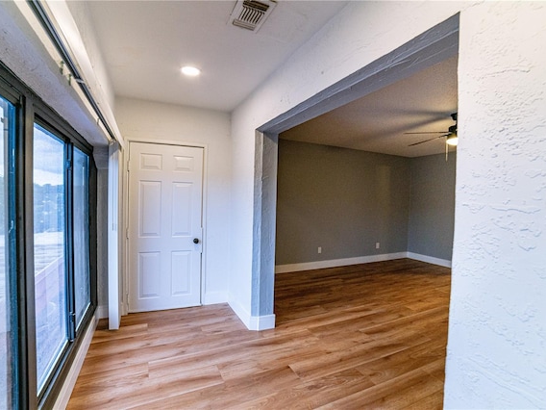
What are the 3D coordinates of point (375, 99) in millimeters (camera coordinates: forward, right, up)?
(2772, 1079, 1110)

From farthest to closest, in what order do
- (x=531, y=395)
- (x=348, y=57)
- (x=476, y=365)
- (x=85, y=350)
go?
1. (x=85, y=350)
2. (x=348, y=57)
3. (x=476, y=365)
4. (x=531, y=395)

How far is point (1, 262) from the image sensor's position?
3.55ft

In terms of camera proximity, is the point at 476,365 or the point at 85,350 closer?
the point at 476,365

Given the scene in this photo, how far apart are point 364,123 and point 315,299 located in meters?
2.55

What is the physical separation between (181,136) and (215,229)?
48.3 inches

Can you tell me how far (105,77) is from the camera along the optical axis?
2161 mm

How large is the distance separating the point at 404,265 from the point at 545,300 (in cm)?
557

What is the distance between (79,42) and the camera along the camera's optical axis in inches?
41.9

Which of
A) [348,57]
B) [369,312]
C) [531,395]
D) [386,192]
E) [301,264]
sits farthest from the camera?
[386,192]

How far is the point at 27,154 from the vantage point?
120 cm

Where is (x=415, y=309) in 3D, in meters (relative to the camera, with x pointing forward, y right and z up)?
(3.41, 1.85, -1.35)

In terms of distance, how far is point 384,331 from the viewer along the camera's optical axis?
2.81 m

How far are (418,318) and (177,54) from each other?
12.2 feet

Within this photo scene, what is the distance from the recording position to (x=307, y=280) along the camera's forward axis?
4525 millimetres

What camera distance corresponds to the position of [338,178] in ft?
18.0

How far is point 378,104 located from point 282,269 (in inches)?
128

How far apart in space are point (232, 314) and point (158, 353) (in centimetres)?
98

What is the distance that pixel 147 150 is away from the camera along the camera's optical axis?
10.0 ft

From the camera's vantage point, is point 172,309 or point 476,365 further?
point 172,309

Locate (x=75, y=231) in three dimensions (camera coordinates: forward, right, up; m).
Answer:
(2.31, -1.74, -0.23)

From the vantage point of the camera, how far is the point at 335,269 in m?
5.31

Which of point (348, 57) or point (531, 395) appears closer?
point (531, 395)
